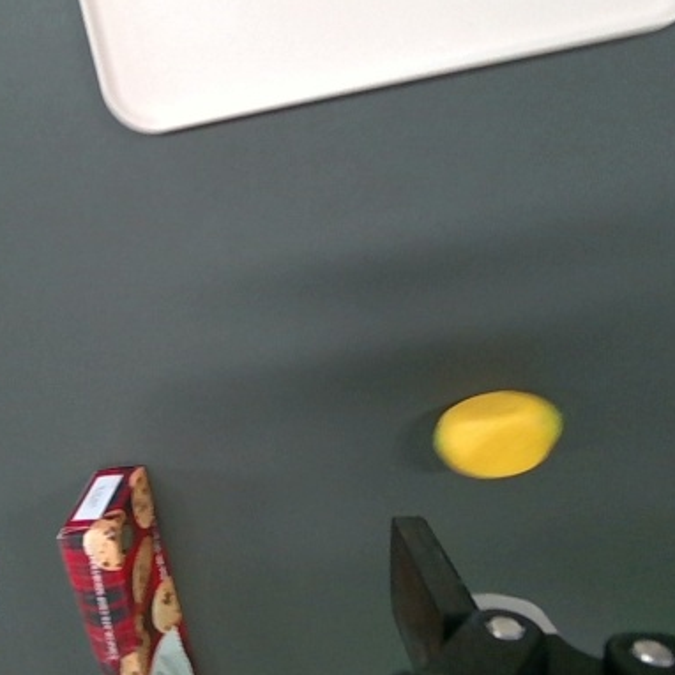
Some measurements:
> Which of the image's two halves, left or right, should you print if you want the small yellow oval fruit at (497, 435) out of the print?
Left.
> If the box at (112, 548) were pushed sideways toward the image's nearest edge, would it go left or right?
Left.
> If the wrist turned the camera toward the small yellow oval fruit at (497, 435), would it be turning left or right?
Right.
